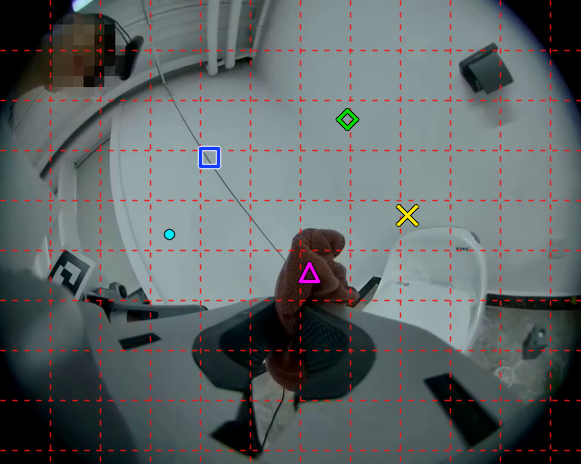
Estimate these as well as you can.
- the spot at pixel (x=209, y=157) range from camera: 82.4 cm.
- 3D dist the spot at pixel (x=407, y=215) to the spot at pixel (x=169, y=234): 143.7 cm.
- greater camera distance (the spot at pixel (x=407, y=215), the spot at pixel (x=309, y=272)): The spot at pixel (x=407, y=215).
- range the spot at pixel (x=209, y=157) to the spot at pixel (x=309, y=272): 110.0 cm.
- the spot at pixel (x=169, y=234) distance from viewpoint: 69.8 cm.
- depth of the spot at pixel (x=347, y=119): 66.3 cm.
